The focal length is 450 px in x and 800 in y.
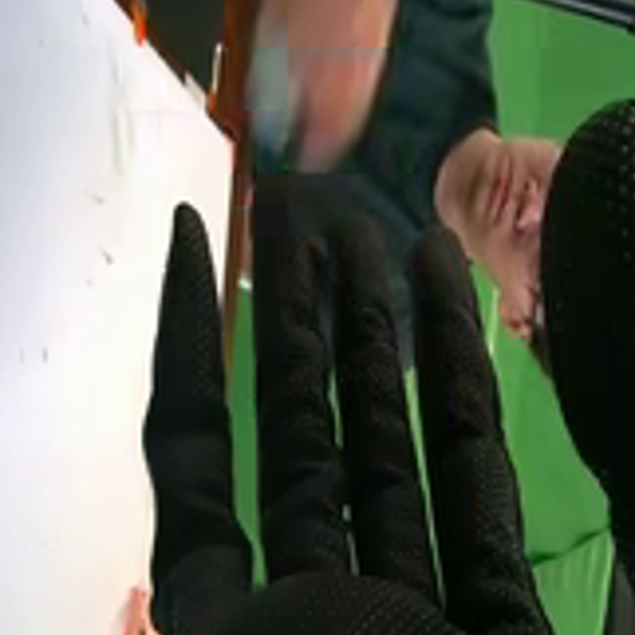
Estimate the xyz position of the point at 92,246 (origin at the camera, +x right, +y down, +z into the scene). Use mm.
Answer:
(-132, -23, 275)

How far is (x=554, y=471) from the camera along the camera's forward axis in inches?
55.56

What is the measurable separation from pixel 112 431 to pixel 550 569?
148.9 centimetres

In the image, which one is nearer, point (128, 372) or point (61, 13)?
point (61, 13)

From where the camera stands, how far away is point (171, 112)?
1.156 ft

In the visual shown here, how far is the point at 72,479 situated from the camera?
27.5cm

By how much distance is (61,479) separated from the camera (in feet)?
0.871

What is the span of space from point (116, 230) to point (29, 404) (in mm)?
84

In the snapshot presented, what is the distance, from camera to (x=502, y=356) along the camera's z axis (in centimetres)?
144.8

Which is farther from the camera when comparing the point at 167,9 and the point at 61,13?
the point at 167,9

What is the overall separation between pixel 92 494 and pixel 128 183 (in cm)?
11.6

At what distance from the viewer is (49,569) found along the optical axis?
0.261m

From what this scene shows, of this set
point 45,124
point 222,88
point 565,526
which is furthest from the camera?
point 565,526

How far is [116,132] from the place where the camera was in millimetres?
288

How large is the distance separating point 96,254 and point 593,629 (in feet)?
5.360

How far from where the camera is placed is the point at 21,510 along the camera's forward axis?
238 mm

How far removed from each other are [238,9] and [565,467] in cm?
138.2

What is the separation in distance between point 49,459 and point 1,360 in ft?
0.160

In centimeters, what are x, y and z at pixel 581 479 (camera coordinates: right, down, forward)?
(87.9, 30.2, 139.3)

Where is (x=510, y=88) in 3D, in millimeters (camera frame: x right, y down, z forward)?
(609, -405, 1373)

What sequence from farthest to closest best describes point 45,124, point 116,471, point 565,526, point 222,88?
point 565,526 > point 222,88 > point 116,471 > point 45,124

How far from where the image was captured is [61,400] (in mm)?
260
